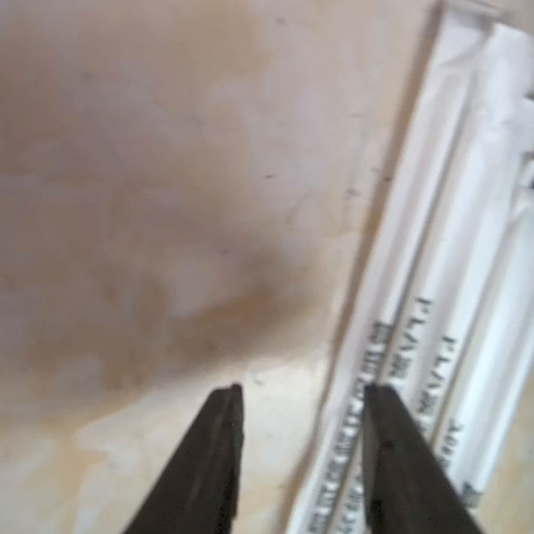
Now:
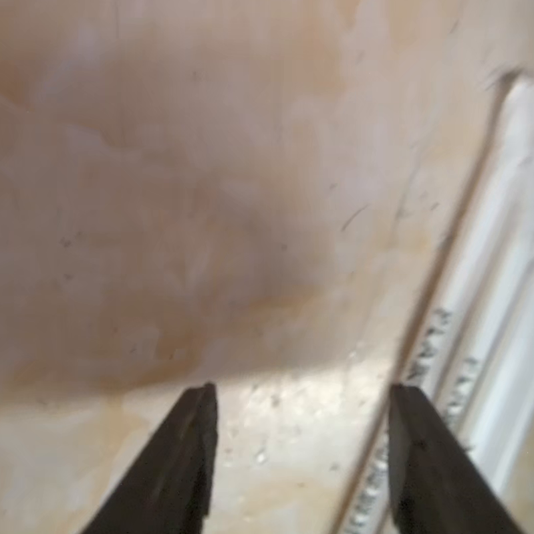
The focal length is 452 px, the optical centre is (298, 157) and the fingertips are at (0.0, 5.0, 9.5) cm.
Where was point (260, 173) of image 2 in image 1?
[184, 175]
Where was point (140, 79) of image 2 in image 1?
[21, 90]
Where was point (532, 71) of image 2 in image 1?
[486, 5]
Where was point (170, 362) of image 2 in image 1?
[118, 391]
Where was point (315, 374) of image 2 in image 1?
[280, 379]
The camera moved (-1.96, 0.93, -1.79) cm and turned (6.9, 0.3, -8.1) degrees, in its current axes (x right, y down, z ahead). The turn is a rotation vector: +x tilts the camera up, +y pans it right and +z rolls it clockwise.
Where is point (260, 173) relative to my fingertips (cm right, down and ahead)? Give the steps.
In image 1: (184, 175)
Lens distortion: small
With the camera's turn undone = (184, 175) rotated by (-6.9, -0.3, 8.1) degrees = (175, 213)
Disparity in x = 175 - 260 = -85 px
Pixels from centre = 175 - 298 = -123 px
Depth = (focal length * move right - pixels from centre * move ahead) / disparity = (452 * (-1.96) - (-123) * (-1.79)) / (-85) = (-885.92 - 220.17) / (-85) = -1106.09 / (-85) = 13.0 cm
Right of the camera = (x - centre x) * depth / focal length = (260 - 298) * 13.0 / 452 = -1.1 cm
Down from the camera = (y - centre y) * depth / focal length = (173 - 157) * 13.0 / 452 = 0.5 cm
Offset = (right, down, depth) - fingertips = (-1.1, 0.5, 13.0) - (0.0, 5.0, 9.5) = (-1.1, -4.5, 3.5) cm
If I closed now, would that point be between the fingertips? no
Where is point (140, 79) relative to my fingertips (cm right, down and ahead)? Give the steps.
In image 1: (21, 90)
Lens distortion: small
With the camera's turn undone = (21, 90) rotated by (-6.9, -0.3, 8.1) degrees = (30, 107)
Disparity in x = 30 - 140 = -110 px
Pixels from centre = 30 - 298 = -268 px
Depth = (focal length * move right - pixels from centre * move ahead) / disparity = (452 * (-1.96) - (-268) * (-1.79)) / (-110) = (-885.92 - 479.72) / (-110) = -1365.64 / (-110) = 12.4 cm
Right of the camera ≈ -4.4 cm
Down from the camera ≈ -2.0 cm
Offset = (right, down, depth) - fingertips = (-4.4, -2.0, 12.4) - (0.0, 5.0, 9.5) = (-4.4, -7.0, 2.9) cm
If I closed now, would that point be between the fingertips? no
